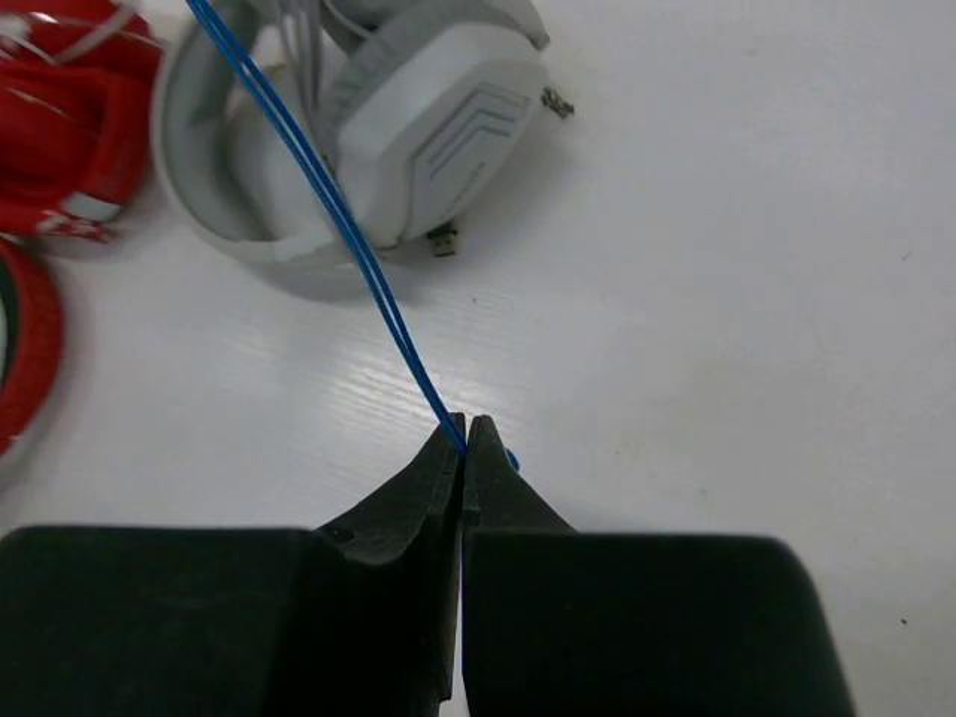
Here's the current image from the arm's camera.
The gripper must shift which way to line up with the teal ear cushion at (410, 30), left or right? Left
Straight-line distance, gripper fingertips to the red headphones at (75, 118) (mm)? 296 mm
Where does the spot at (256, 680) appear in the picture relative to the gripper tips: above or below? Below
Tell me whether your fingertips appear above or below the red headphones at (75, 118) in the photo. Below
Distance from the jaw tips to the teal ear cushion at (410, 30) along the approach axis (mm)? 163 mm
